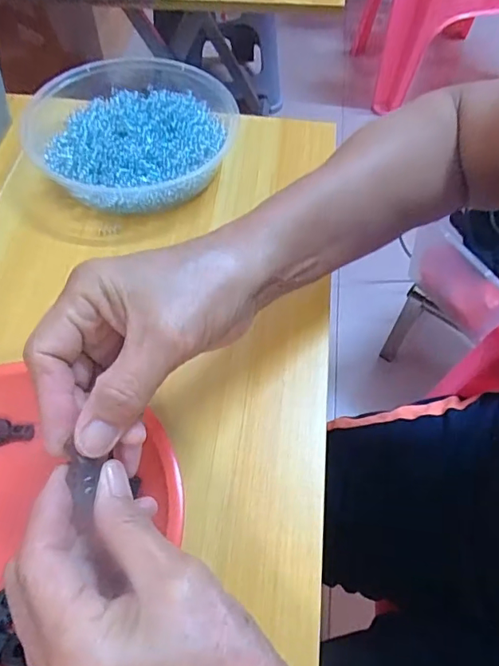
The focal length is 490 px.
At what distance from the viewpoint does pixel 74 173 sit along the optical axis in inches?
16.65

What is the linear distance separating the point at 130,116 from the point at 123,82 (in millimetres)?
59

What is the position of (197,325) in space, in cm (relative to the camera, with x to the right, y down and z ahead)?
(-2.3, -0.3, 21.5)

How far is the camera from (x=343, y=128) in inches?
56.61

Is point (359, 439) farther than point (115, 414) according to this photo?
Yes

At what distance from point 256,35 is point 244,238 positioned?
132.4 centimetres

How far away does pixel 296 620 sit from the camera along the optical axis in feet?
0.848

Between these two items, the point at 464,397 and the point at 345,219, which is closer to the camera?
the point at 345,219

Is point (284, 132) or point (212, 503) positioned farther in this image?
point (284, 132)

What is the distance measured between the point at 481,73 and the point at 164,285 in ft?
5.920

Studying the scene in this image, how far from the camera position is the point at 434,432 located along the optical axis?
18.54 inches

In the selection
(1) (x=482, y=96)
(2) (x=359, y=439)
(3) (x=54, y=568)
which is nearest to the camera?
(3) (x=54, y=568)

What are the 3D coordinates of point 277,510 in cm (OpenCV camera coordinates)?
(1.7, 11.1, 29.8)

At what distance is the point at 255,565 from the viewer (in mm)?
277

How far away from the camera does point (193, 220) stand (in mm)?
439

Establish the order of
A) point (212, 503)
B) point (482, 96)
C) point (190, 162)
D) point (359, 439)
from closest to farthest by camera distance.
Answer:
point (212, 503), point (482, 96), point (190, 162), point (359, 439)

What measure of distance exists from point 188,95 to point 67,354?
0.348 m

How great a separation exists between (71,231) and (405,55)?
120.4cm

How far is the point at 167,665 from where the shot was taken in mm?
161

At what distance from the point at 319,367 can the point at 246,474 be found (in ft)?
0.313

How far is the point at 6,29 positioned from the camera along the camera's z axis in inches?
56.57

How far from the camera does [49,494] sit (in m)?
0.195

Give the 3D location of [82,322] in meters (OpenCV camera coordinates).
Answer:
(-0.076, -0.004, 0.219)
